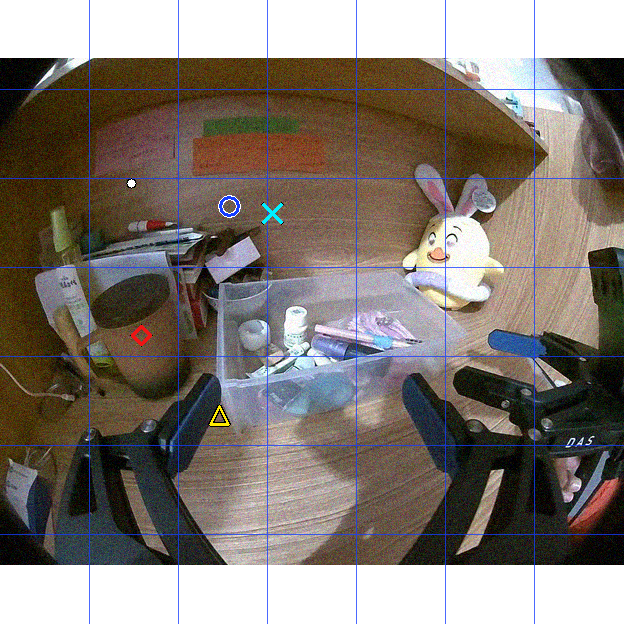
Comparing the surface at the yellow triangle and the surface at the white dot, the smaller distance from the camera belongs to the surface at the yellow triangle.
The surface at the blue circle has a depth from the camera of 13.0 inches.
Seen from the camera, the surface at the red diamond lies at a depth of 6.8 inches.
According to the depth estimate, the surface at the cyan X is 14.2 inches from the camera.
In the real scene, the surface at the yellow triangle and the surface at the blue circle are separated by 11.6 inches, point to point.
